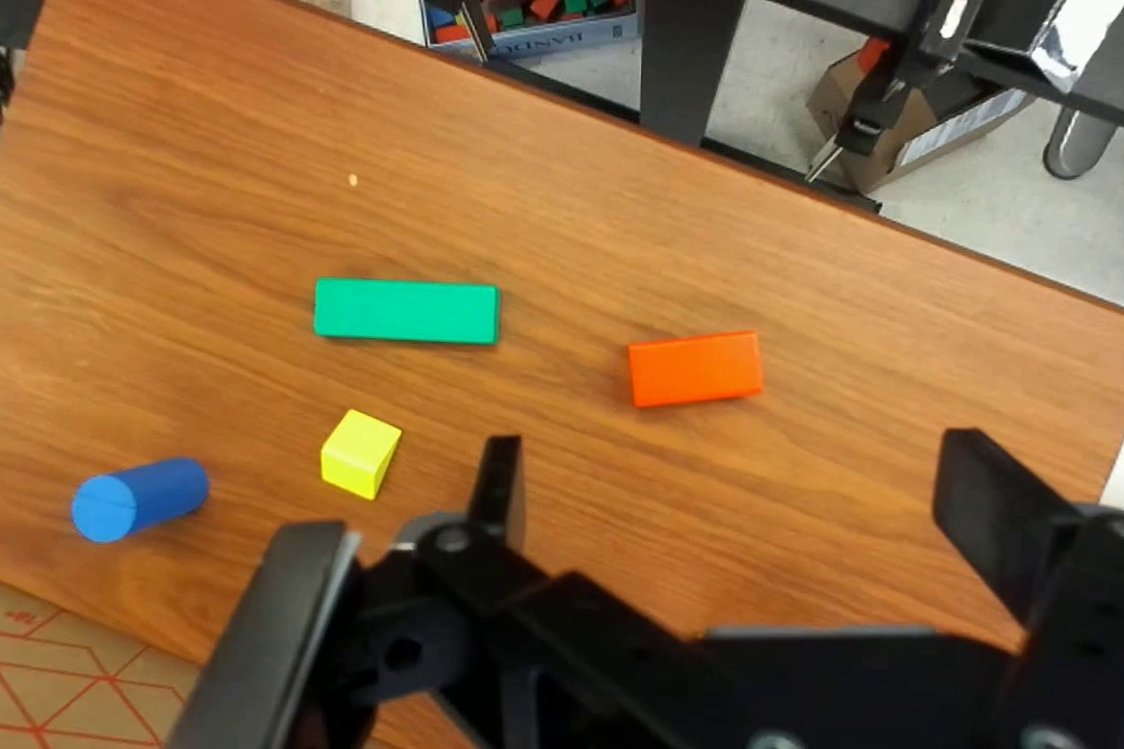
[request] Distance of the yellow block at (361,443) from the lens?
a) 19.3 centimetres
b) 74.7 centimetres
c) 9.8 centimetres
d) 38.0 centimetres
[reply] d
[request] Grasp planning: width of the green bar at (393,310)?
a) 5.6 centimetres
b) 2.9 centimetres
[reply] b
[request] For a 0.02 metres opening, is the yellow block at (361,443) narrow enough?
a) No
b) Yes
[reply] a
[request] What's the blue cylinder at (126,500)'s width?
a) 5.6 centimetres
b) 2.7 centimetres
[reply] b
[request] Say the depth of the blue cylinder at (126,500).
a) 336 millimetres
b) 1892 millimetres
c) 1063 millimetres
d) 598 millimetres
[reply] a
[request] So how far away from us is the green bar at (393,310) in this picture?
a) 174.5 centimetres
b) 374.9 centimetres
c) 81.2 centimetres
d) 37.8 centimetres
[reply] d
